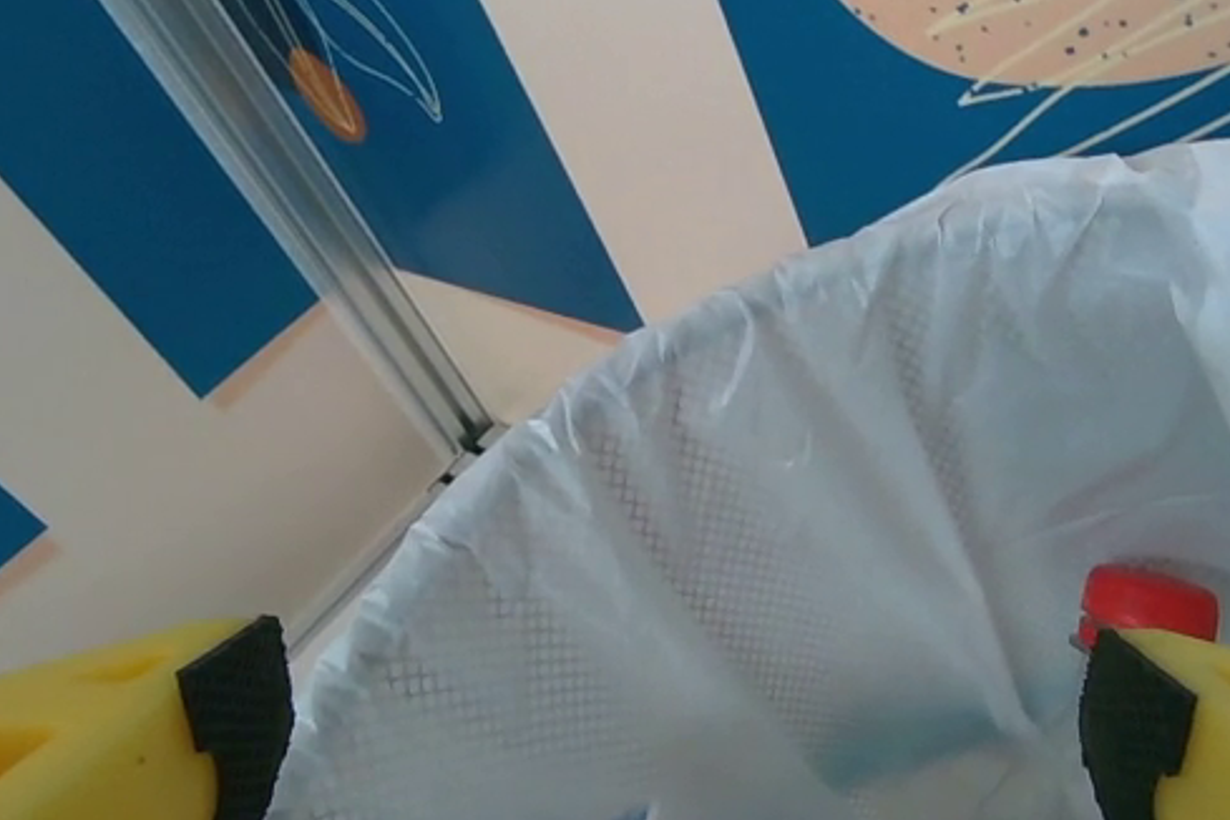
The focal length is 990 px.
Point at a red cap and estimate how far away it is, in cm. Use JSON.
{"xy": [1125, 594], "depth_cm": 23.7}
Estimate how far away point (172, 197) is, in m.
0.581
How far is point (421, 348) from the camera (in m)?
0.694
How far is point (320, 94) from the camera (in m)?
0.539
